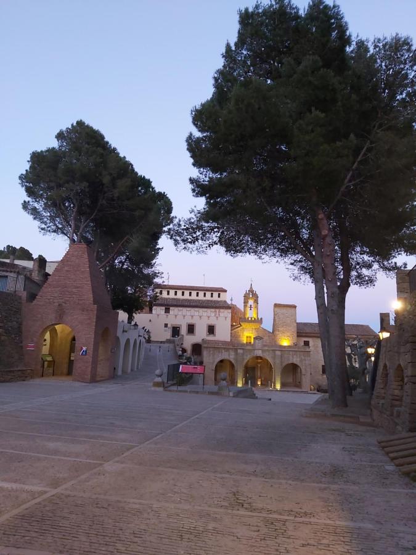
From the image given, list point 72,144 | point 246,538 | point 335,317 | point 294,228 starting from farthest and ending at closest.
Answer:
point 72,144 → point 294,228 → point 335,317 → point 246,538

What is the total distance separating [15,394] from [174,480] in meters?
10.3

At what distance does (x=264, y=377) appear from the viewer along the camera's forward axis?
4134 centimetres

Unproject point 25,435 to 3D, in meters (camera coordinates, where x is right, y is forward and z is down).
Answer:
(-3.31, 7.16, 2.87)

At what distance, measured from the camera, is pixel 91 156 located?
26.1 m

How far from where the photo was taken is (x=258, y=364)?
4128cm

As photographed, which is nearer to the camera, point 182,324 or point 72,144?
point 72,144

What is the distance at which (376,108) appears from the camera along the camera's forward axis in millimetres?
13102

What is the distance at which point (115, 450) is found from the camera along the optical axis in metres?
6.43

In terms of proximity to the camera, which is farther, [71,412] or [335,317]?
[335,317]

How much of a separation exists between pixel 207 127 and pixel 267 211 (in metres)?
3.61

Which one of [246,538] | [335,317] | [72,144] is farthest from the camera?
[72,144]

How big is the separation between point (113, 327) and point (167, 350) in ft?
66.5

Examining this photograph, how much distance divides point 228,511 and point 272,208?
11.9m

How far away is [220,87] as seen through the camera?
15.0 meters

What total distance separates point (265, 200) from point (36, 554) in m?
12.4

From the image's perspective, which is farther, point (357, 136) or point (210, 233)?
point (210, 233)

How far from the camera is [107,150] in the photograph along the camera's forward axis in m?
28.1

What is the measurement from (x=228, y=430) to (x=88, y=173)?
21.2m

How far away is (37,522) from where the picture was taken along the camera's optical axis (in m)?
3.52

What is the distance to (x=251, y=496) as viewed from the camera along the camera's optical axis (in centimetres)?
452

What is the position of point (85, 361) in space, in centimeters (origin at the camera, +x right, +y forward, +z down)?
(-606, 1952, 413)

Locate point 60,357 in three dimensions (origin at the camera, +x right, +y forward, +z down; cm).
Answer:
(-880, 2359, 477)
